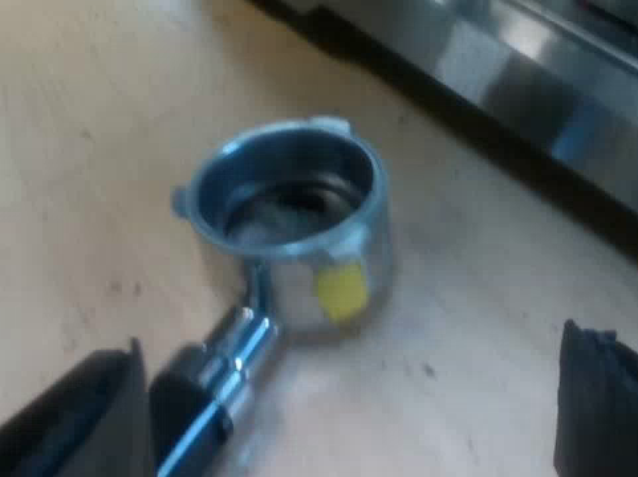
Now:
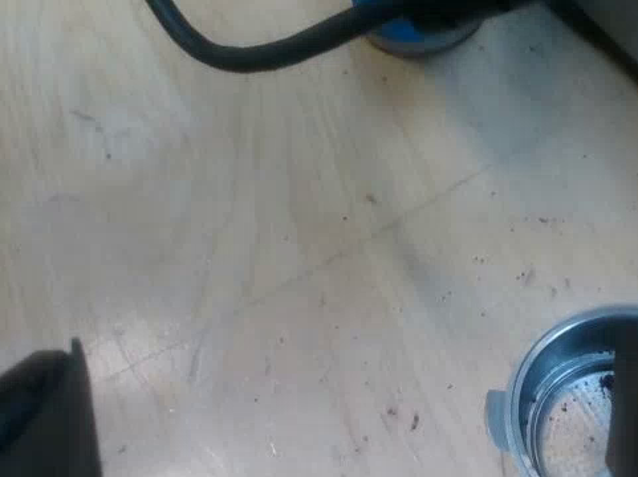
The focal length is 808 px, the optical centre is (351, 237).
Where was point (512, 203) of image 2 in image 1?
[209, 124]
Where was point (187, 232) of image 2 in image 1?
out of view
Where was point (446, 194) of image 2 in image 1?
[153, 124]
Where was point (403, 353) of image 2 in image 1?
[123, 241]
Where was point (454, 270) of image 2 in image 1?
[163, 177]
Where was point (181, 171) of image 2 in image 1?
out of view
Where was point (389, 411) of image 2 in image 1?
[112, 286]
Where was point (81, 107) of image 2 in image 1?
out of view
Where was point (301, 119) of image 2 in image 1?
[17, 83]
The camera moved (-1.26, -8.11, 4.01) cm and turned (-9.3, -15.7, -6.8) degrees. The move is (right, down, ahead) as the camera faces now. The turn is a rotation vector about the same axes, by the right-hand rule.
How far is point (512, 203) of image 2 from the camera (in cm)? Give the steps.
Same point in image 1: (209, 124)
Lens distortion: small
With the camera's turn undone = (209, 124) rotated by (9.3, 15.7, 6.8) degrees = (454, -16)
Parallax in y = -16 − 203 = -219 px
Pixels from centre = -16 − 237 = -253 px
Depth = (focal length × move down − pixels from centre × move ahead) ÷ parallax = (808 × (-8.11) − (-253) × 4.01) ÷ (-219) = (-6552.88 − (-1014.53)) ÷ (-219) = -5538.35 ÷ (-219) = 25.3 cm
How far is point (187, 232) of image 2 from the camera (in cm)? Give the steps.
Same point in image 1: out of view, so can't triangulate
Depth ≈ 27.1 cm
